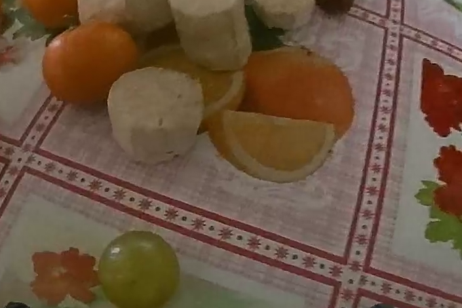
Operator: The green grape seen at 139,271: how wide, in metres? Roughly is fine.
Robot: 0.02 metres
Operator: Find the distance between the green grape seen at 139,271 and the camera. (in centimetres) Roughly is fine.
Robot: 10 centimetres
